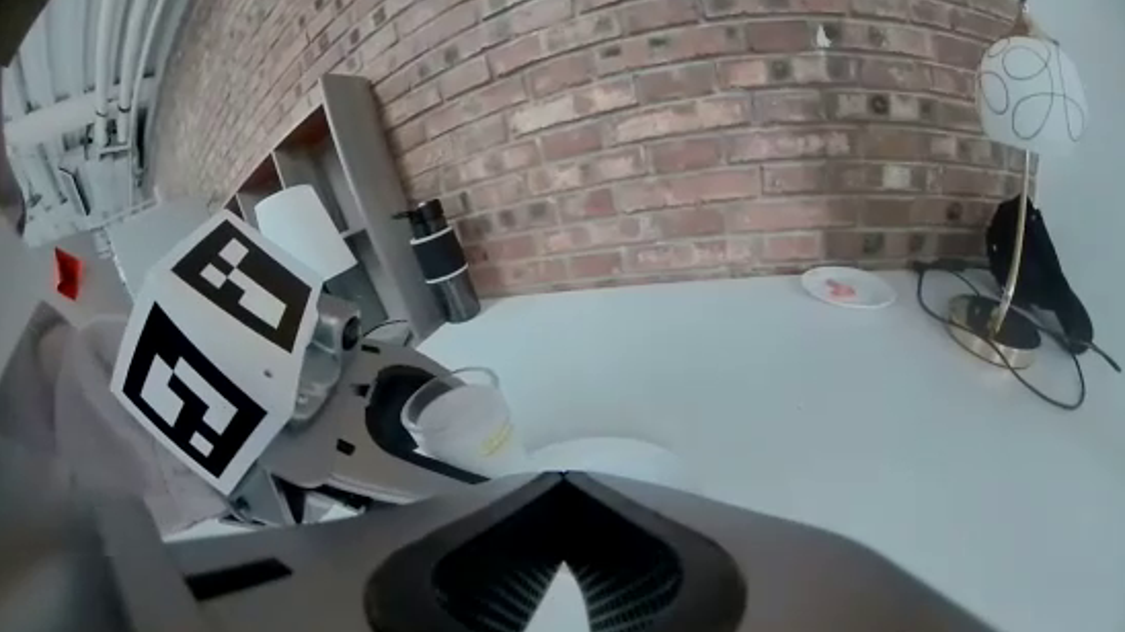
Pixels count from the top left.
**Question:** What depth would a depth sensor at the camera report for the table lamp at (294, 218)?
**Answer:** 41.1 cm

